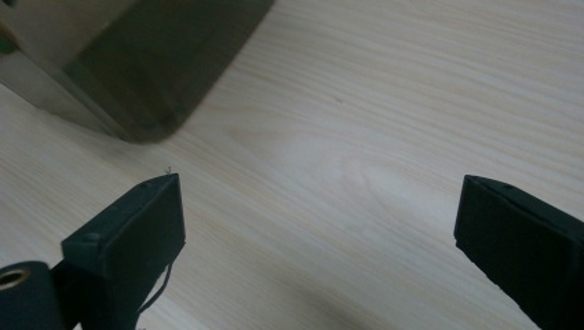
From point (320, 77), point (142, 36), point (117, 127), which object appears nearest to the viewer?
point (142, 36)

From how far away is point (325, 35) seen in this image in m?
0.24

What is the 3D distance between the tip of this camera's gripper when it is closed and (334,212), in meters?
0.06

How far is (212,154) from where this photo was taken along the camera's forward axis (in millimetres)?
188

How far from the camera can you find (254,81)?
0.22m

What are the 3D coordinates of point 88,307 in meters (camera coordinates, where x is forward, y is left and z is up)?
(0.057, 0.039, -0.027)

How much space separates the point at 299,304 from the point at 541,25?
0.28 metres

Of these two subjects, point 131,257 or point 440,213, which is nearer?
point 131,257

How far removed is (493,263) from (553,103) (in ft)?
0.60

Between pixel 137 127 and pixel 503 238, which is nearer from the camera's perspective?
pixel 503 238

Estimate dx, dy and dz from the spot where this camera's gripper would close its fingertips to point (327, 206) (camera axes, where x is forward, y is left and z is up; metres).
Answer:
(0.056, -0.011, -0.017)

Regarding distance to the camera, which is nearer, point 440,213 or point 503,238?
point 503,238

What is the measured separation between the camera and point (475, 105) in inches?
7.84

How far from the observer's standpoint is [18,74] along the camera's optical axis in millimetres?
154

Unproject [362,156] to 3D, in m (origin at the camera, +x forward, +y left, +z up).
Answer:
(0.184, -0.044, 0.005)

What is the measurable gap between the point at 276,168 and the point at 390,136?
0.07 metres

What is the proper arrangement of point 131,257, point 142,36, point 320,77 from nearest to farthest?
1. point 131,257
2. point 142,36
3. point 320,77

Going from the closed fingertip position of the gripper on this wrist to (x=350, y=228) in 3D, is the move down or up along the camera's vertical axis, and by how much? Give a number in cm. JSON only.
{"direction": "down", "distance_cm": 2.8}

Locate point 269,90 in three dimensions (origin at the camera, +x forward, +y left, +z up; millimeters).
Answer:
(214, 16, 53)

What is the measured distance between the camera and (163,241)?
0.249 feet

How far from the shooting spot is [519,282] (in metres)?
0.07

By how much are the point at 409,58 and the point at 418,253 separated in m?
0.15

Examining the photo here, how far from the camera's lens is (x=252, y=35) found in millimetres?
244

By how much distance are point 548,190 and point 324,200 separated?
4.98 inches

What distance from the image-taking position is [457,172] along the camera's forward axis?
0.17m

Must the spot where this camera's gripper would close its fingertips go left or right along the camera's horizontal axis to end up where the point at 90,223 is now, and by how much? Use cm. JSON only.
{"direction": "left", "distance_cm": 5.0}

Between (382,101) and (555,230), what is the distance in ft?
0.51
